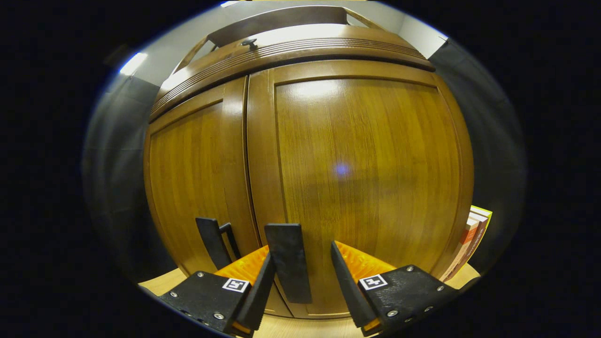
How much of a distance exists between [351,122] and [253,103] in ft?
0.366

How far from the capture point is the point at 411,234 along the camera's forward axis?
12.9cm

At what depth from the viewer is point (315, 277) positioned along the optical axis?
0.151 m

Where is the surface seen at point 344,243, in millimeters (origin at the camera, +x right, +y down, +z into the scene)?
(47, 89, 145)

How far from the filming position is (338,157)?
142 millimetres

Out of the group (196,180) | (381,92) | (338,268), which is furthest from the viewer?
(196,180)

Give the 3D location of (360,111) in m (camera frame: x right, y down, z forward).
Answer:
(0.060, -0.072, 0.135)

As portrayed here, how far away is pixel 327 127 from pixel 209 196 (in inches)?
6.64

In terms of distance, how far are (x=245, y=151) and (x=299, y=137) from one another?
62 mm

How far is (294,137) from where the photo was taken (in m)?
0.147

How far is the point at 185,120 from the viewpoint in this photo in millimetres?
171

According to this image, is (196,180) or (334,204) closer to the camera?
(334,204)

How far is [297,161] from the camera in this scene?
5.82 inches

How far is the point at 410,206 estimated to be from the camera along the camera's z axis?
12.9cm

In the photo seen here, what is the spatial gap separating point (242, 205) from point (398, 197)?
0.170 m

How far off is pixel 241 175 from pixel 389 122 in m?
0.171

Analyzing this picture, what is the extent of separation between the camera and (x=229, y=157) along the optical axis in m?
0.157

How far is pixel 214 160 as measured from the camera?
6.37 inches

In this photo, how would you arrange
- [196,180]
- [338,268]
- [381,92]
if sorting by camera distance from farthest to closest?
[196,180], [381,92], [338,268]

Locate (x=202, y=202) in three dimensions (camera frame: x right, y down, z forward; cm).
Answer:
(-13.5, 4.5, 16.8)

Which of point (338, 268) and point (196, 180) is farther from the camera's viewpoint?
point (196, 180)

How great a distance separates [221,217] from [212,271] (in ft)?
0.490
